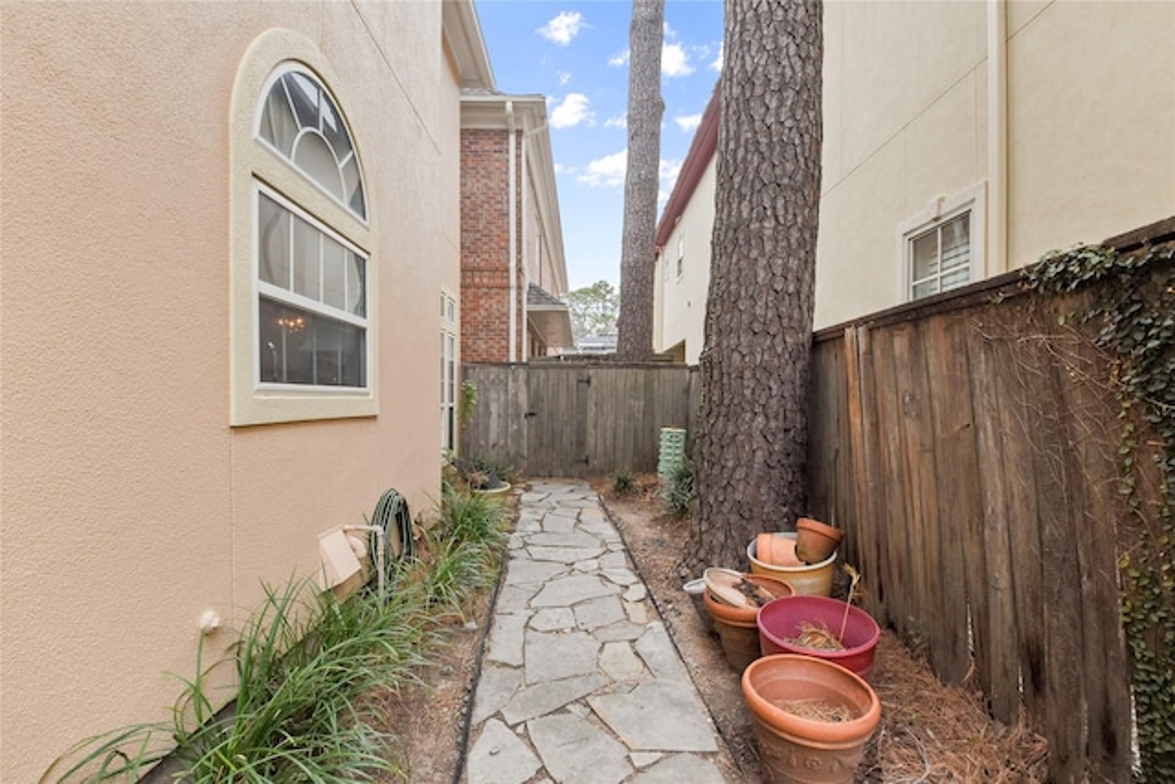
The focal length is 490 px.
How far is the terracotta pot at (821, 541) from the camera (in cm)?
283.4
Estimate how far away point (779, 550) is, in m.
2.91
